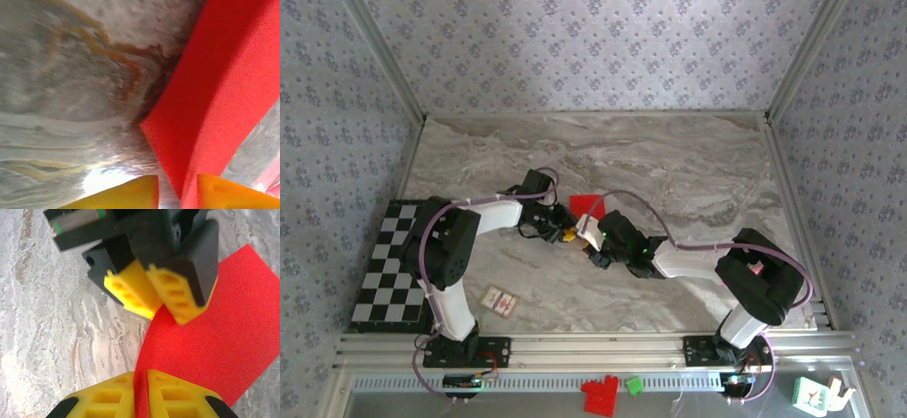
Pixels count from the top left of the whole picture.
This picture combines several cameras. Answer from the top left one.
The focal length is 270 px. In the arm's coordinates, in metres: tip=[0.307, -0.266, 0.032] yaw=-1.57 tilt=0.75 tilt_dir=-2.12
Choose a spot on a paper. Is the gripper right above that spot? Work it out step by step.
Paper: at (259, 39)
Spot straight below the gripper: (169, 180)
Error right in the picture ≈ 0.048 m
Error up in the picture ≈ 0.033 m
Picture right, in the arm's axes = (cos(yaw), sin(yaw)) = (cos(-1.57), sin(-1.57)) = (0.001, -1.000)
Picture up, in the arm's axes = (-sin(yaw), cos(yaw)) = (1.000, 0.001)
Move = error right × picture right + error up × picture up = 0.048 × (0.001, -1.000) + 0.033 × (1.000, 0.001) = (0.033, -0.048) m
Target = tip + move = (0.307, -0.266) + (0.033, -0.048) = (0.340, -0.314) m
Distance to move = √(0.033² + (-0.048)²) = 0.058 m
Lined up (within 0.02 m)? 0.058 ≥ 0.02, so no
